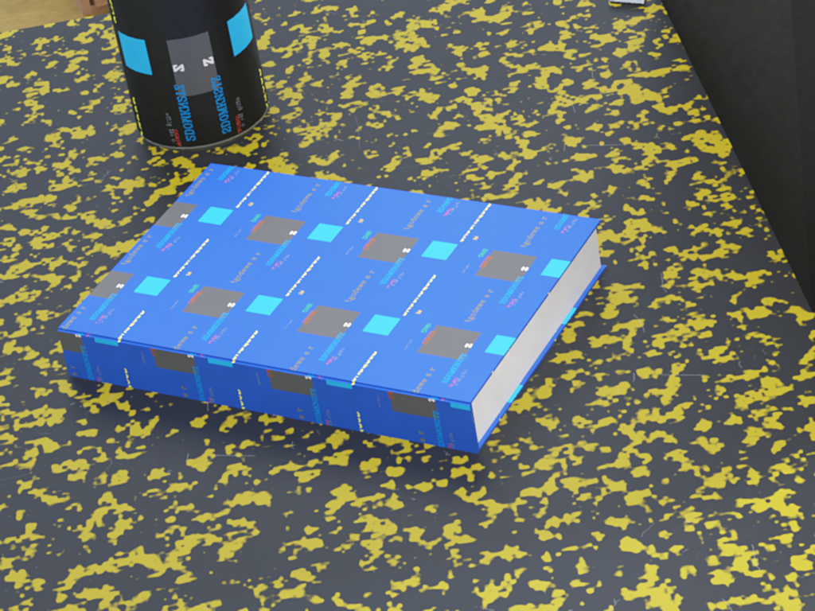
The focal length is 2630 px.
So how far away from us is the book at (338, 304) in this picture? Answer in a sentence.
Seen from the camera, the book at (338, 304) lies at a depth of 110.5 centimetres.
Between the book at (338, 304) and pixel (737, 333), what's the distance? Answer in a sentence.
The distance separating the book at (338, 304) and pixel (737, 333) is roughly 16.7 centimetres.
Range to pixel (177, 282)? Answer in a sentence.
The depth of pixel (177, 282) is 113.7 centimetres.
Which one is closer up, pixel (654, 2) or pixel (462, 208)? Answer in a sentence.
Of the two, pixel (654, 2) and pixel (462, 208), the one nearest the camera is pixel (462, 208).
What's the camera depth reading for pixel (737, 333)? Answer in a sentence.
The camera depth at pixel (737, 333) is 109.0 centimetres.
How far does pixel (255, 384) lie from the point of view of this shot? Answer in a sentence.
The camera is separated from pixel (255, 384) by 108.4 centimetres.
